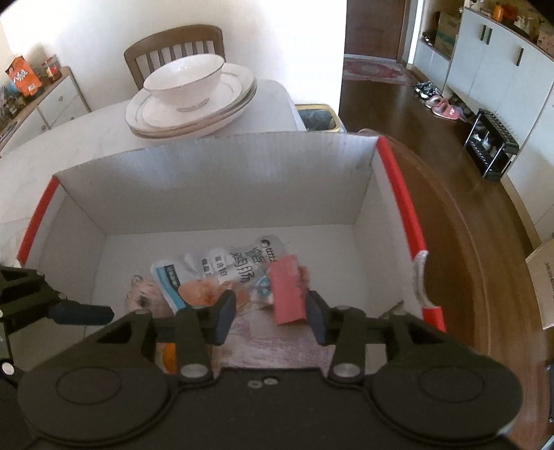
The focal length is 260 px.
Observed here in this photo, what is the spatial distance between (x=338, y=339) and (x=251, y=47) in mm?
1152

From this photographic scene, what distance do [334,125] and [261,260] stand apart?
1.095 metres

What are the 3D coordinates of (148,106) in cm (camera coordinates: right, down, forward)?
(-19.1, -20.2, 32.8)

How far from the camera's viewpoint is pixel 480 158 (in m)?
1.235

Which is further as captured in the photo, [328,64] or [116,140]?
[328,64]

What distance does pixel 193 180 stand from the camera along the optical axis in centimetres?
19.1

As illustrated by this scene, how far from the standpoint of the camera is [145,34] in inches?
29.23

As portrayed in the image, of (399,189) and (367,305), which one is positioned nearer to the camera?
(399,189)

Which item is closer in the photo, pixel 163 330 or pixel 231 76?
pixel 163 330

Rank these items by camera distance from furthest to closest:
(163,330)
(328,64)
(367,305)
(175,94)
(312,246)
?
(328,64), (175,94), (312,246), (367,305), (163,330)

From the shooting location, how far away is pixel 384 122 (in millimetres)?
1536

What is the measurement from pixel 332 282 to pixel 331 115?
111.5 centimetres

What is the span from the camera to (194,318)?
8.8cm

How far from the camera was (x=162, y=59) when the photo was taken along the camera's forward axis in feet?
2.764

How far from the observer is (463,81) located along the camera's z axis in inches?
52.47

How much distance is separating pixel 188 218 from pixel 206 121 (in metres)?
0.135

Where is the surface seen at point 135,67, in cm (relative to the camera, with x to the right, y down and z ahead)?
(-58.9, -73.1, 82.1)

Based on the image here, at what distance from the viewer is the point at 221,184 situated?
195 mm

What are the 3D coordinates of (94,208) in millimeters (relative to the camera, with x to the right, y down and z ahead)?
(-177, -28, 212)

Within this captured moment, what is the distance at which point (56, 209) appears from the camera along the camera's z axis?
173 millimetres

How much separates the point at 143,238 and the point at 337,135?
0.702ft

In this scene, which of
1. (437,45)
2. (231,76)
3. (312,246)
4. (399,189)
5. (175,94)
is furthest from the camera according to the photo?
(437,45)

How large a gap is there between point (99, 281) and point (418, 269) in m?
0.281
